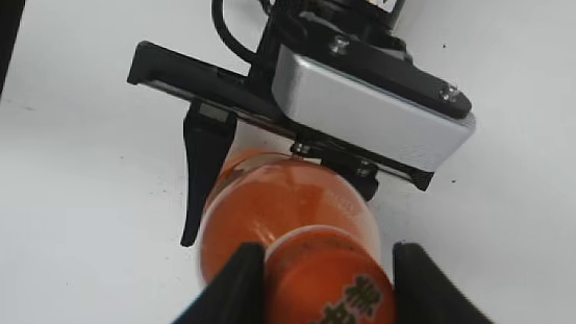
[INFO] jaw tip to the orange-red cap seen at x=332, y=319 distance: 18 millimeters
